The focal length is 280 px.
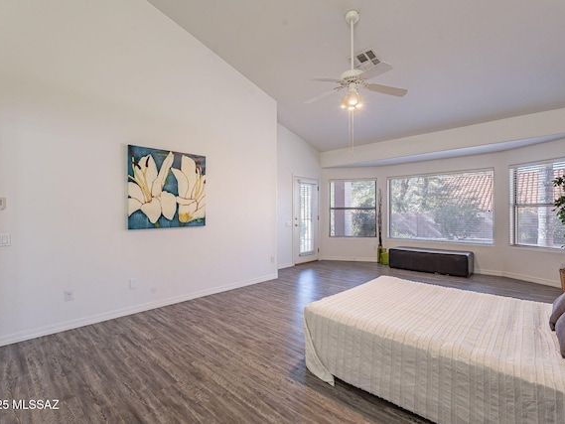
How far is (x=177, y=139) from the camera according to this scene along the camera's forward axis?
4.04m

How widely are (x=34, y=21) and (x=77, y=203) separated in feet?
6.31

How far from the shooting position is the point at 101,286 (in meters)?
3.40

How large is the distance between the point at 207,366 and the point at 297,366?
762 millimetres

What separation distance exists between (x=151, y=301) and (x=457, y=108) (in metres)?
5.48

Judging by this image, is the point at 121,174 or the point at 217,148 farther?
the point at 217,148

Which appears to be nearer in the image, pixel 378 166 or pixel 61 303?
pixel 61 303

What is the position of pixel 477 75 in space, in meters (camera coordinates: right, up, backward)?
(2.65, 1.85, -3.72)

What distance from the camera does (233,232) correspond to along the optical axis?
476 cm

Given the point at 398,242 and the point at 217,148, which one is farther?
the point at 398,242

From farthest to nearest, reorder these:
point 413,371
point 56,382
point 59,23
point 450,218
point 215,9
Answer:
point 450,218 > point 215,9 > point 59,23 > point 56,382 > point 413,371

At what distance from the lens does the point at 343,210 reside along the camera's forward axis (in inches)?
288

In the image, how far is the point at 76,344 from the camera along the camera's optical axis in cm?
282

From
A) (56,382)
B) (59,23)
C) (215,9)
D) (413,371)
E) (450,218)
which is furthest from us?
(450,218)

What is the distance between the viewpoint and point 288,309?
3.69 meters

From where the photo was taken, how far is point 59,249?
3.11 m

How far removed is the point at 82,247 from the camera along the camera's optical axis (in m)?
3.25

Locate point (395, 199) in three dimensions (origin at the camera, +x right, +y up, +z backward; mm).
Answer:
(2809, 319, -6842)

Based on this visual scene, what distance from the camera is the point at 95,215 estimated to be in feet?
11.0

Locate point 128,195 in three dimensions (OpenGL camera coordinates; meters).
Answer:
(-1.93, 0.21, -3.57)

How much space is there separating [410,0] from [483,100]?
2167 millimetres

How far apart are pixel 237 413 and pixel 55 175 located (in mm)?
3019

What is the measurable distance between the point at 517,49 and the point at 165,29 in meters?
4.51
